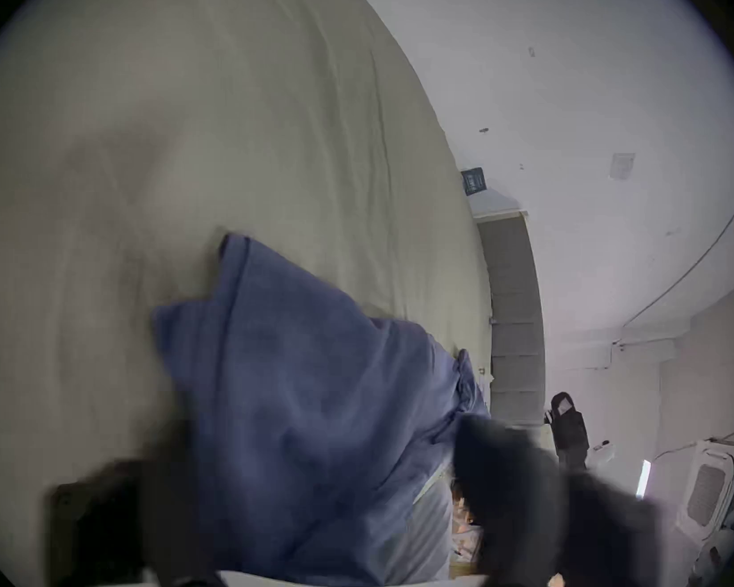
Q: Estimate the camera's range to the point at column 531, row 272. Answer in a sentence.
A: The picture puts the point at column 531, row 272 at a depth of 1.12 meters.
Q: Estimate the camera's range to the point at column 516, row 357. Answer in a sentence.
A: The picture puts the point at column 516, row 357 at a depth of 1.01 meters.
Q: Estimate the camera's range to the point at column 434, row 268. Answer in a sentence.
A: The picture puts the point at column 434, row 268 at a depth of 0.39 meters.
